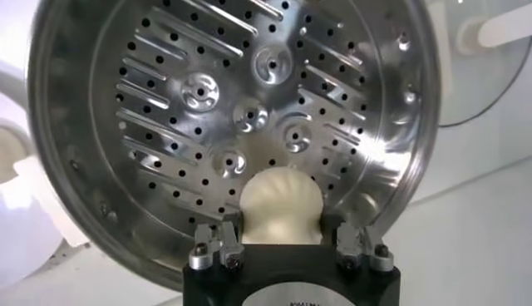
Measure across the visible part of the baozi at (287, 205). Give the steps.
Real span ≈ 7.0 cm
Endpoints: (240, 205), (322, 205)
Apparent span = 322 - 240 = 82 px
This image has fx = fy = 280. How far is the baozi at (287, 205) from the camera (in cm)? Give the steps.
Distance from the camera = focal length · real span / apparent span = 280 · 7.0 / 82 = 23.9 cm
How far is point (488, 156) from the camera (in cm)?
51.5
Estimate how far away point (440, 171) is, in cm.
50.3
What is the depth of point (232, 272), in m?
0.143
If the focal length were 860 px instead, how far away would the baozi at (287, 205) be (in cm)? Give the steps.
Distance from the camera = focal length · real span / apparent span = 860 · 7.0 / 82 = 73.4 cm
